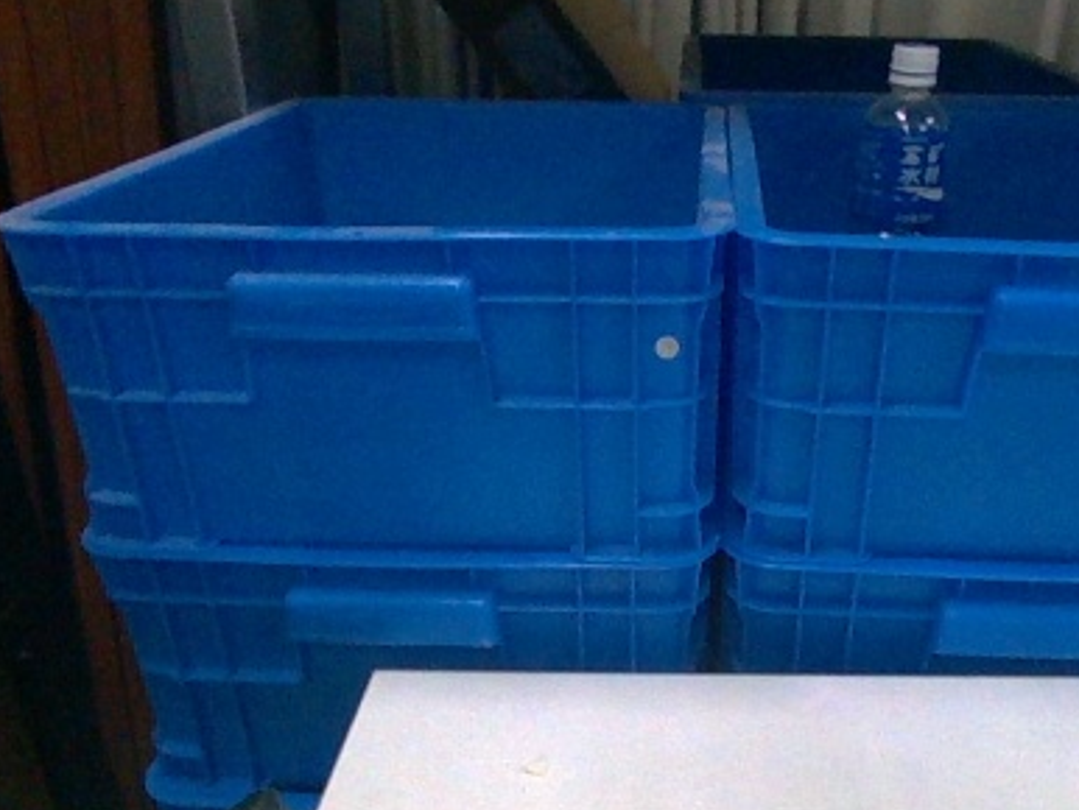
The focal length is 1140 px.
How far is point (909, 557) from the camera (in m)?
0.548
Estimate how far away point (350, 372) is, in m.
0.492
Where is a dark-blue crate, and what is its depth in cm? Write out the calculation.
Location: (348, 322)
Endpoints: (47, 320), (718, 331)
Apparent size = sqrt((718 - 47)^2 + (331 - 320)^2) = 671 px
Actual size ≈ 28.9 cm
Depth = focal length * actual size / apparent size = 1140 * 28.9 / 671 = 49.1 cm
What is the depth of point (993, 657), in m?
0.572
